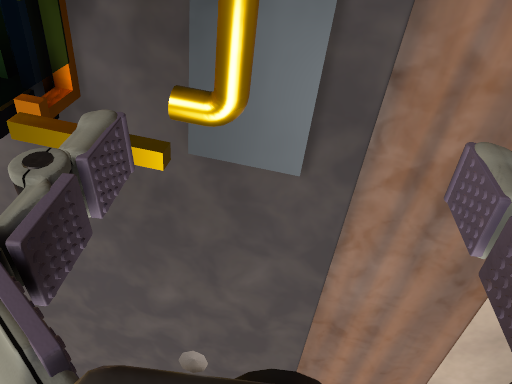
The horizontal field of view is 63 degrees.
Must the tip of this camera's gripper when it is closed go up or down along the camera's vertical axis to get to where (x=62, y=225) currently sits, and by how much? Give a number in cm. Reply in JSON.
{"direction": "down", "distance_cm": 2.1}

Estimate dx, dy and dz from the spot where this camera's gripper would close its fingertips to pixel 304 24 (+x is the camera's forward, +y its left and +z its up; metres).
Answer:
(0.148, -0.022, 0.102)

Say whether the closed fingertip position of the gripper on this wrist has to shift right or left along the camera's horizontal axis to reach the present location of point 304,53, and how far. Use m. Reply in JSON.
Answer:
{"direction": "right", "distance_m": 0.024}

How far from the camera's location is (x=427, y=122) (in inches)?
13.39

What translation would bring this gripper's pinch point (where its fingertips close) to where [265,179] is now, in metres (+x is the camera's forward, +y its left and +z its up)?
(0.244, 0.002, -0.001)

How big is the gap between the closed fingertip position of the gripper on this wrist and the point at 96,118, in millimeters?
61

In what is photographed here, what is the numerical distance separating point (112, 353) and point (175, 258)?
0.26 metres

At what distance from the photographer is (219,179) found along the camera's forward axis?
394mm

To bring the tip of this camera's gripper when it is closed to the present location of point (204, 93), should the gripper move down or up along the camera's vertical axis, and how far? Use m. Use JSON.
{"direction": "up", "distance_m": 0.037}

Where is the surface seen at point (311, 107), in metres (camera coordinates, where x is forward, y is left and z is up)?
(0.322, -0.043, 0.065)

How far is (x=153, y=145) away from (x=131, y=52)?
0.446 feet

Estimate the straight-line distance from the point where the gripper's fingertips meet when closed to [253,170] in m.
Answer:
0.24

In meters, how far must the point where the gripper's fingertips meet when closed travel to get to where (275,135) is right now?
0.21

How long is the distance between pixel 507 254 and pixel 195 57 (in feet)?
0.88

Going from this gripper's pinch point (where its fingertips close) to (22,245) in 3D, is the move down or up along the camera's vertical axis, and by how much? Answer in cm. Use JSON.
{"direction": "down", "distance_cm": 2.4}

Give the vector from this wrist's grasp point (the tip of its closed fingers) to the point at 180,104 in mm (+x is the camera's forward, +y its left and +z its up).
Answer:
(71, 49, 31)

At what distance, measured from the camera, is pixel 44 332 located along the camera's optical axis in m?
0.07

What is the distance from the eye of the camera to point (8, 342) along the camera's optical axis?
0.07m

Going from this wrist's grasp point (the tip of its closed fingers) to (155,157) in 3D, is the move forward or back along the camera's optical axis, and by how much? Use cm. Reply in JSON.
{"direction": "forward", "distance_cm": 9.7}

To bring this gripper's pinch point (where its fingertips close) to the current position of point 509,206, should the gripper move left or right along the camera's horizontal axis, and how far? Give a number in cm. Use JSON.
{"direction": "right", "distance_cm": 5.4}
